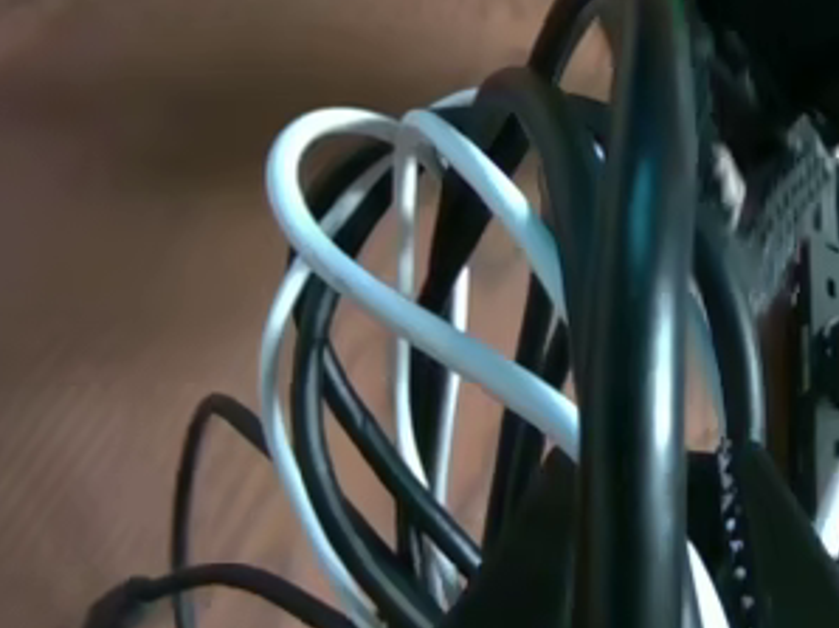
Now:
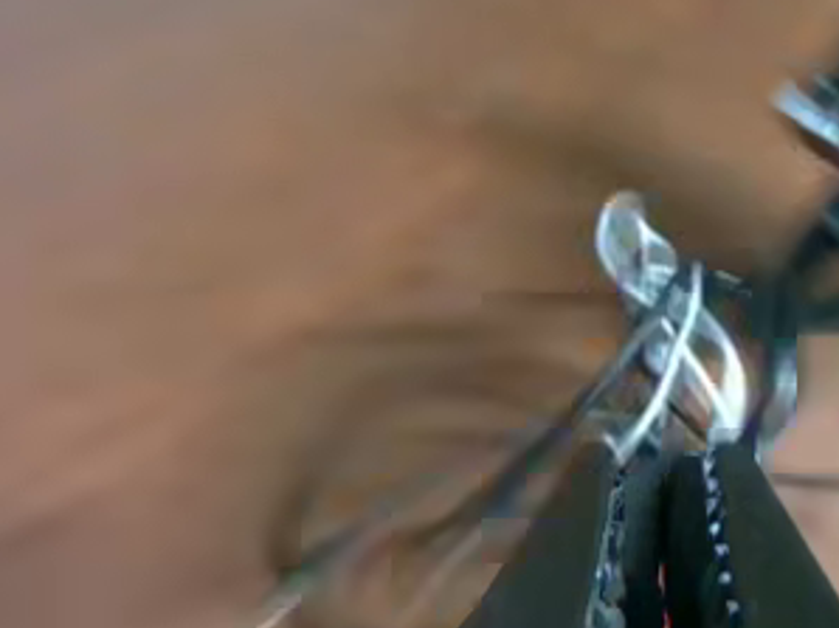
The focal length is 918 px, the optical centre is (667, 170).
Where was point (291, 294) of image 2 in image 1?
out of view
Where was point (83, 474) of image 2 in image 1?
out of view
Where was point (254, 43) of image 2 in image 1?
out of view
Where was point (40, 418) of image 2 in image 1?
out of view
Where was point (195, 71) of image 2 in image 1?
out of view
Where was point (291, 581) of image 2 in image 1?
out of view
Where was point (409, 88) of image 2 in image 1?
out of view
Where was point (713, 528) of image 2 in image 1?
on the gripper
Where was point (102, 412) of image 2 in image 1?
out of view
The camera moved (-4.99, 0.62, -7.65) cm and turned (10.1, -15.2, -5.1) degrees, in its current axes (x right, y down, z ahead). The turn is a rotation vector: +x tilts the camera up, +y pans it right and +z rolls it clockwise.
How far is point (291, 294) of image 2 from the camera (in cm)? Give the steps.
Match in image 1: out of view, so can't triangulate
Depth by eye ≈ 41.1 cm
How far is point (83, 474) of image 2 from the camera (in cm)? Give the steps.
Match in image 1: out of view, so can't triangulate
Depth by eye ≈ 31.8 cm
